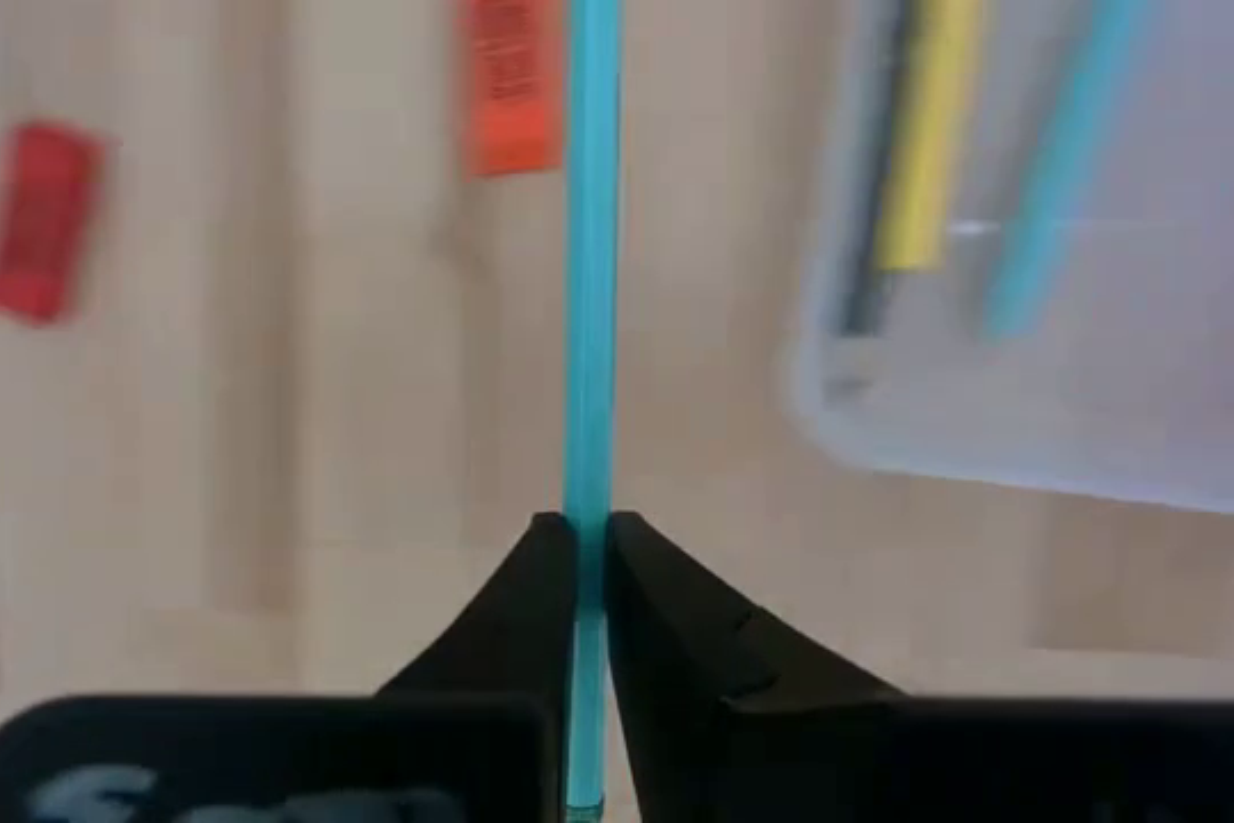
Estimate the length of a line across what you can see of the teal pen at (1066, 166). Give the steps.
True size ≈ 1.3 cm
Edges: (1036, 155), (1089, 175)
Size in pixels = sqrt((1089 - 1036)^2 + (175 - 155)^2) = 57 px
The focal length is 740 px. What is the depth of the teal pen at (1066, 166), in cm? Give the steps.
Depth = focal length * true size / size in pixels = 740 * 1.3 / 57 = 16.9 cm
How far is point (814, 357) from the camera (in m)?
0.181
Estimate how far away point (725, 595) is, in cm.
7.7
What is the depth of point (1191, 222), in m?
0.170
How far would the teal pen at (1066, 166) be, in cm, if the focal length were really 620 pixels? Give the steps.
Depth = focal length * true size / size in pixels = 620 * 1.3 / 57 = 14.1 cm
